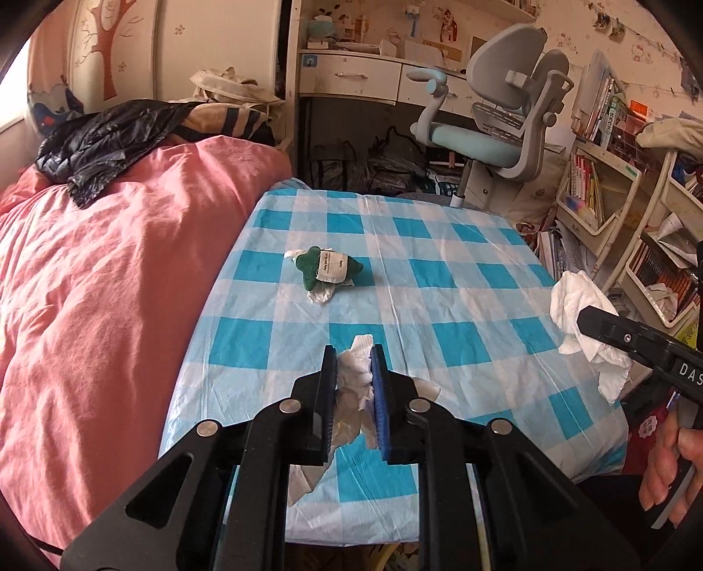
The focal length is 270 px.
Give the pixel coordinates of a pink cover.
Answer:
[110,272]

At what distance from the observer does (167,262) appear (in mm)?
257

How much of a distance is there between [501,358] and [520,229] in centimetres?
88.7

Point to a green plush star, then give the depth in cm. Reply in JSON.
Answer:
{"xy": [327, 270], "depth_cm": 28.6}

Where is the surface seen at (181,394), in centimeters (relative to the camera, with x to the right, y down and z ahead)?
(-14.2, 9.2, 18.3)

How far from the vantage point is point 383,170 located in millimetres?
1383

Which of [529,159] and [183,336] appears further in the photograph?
[529,159]

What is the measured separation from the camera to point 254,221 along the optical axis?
38.5 cm

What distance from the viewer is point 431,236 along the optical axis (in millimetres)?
413

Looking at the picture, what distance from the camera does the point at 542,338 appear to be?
269 mm

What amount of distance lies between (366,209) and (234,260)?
0.779 feet

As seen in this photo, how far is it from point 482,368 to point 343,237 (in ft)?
0.825

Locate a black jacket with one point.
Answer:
[101, 140]

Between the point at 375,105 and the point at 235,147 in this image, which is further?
the point at 375,105

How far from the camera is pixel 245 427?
7.3cm

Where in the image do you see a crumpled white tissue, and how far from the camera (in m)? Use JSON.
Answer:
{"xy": [355, 377], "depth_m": 0.118}

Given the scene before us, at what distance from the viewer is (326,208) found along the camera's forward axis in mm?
438

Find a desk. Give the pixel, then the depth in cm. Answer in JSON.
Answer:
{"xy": [364, 83], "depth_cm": 88.0}

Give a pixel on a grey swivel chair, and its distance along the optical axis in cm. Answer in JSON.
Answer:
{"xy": [496, 118], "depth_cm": 60.0}

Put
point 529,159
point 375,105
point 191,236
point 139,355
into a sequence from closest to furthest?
point 139,355 < point 191,236 < point 529,159 < point 375,105

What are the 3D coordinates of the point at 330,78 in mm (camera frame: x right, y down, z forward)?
(-77, -834, 858)

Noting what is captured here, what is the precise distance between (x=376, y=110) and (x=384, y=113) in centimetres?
5.0

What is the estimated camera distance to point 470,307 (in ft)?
0.992
